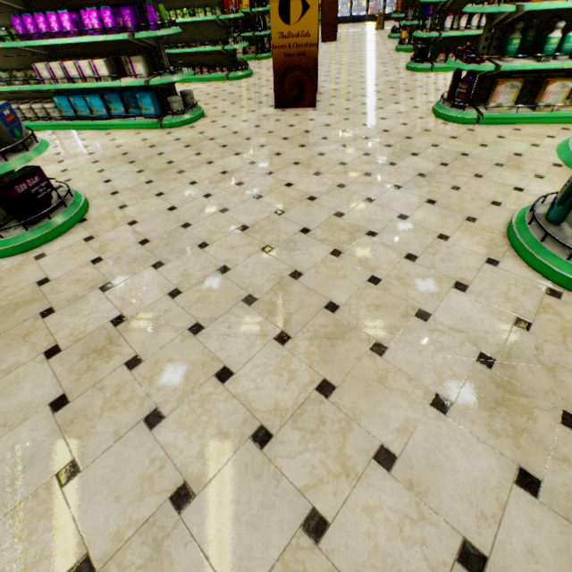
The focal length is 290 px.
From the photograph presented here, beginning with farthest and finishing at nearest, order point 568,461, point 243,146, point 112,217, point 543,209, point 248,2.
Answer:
point 248,2
point 243,146
point 112,217
point 543,209
point 568,461

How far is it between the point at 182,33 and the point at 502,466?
435 inches

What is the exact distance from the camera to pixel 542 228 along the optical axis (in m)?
2.21

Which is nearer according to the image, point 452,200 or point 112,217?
point 452,200

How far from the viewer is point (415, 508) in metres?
1.27

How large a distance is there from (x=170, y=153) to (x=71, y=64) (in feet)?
8.42

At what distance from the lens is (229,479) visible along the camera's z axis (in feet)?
4.55

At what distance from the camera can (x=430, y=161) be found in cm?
369

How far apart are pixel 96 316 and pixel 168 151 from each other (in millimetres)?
3364

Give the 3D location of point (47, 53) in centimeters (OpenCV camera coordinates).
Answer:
(-436, -426, 523)

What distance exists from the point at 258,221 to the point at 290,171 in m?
1.20

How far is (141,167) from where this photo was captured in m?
4.14

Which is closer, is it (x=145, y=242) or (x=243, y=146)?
(x=145, y=242)

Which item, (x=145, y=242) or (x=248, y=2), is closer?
(x=145, y=242)

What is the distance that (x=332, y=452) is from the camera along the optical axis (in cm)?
144

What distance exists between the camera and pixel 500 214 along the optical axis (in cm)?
277

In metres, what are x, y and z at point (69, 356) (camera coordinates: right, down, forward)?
(-1.47, 0.48, 1.94)

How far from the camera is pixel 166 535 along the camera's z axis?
4.11 ft

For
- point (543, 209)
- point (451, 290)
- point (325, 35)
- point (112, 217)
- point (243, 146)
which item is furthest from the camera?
point (325, 35)

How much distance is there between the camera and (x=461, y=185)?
10.5ft

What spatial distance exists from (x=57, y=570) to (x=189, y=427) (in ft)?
2.30

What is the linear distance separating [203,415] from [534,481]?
1.64 metres

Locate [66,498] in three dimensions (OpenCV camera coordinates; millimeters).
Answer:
(-1055, 1021, 1375)
